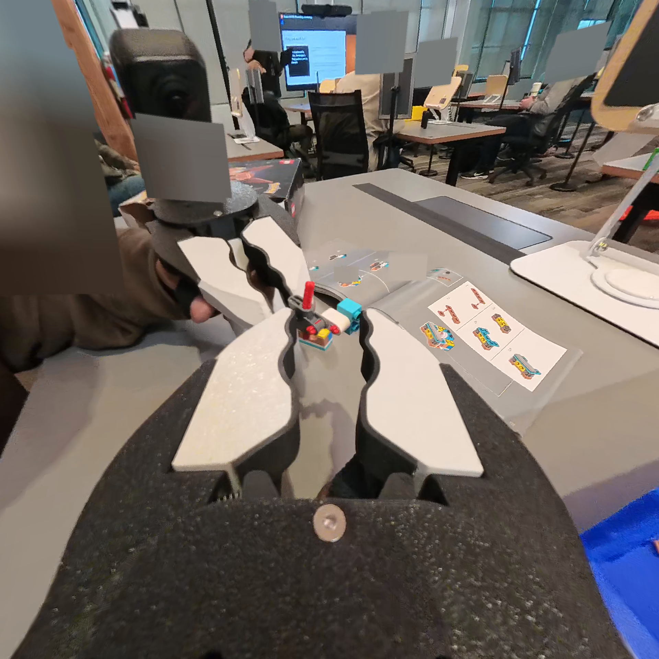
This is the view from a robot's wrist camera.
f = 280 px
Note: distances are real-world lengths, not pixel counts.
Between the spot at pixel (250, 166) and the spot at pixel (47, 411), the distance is 0.543 m.
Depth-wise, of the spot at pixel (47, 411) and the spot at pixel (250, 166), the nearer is the spot at pixel (47, 411).
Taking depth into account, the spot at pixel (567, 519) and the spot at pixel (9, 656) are 0.255 m apart.
